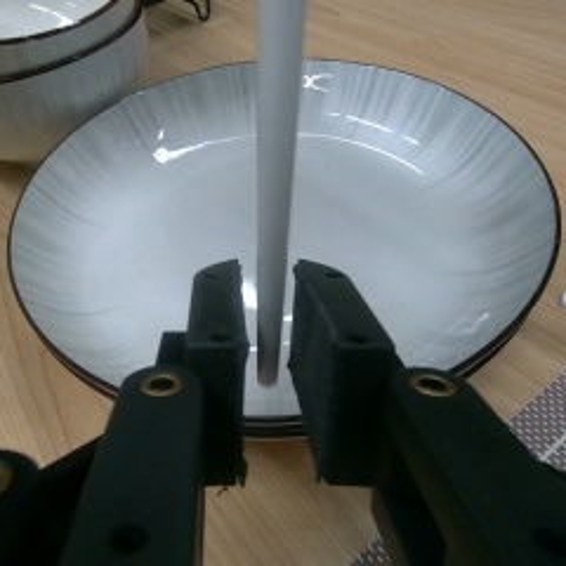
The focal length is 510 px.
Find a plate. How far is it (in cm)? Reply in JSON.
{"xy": [423, 154], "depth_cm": 20.6}
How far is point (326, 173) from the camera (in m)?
0.218
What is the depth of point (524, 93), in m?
0.266
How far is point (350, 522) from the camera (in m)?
0.138
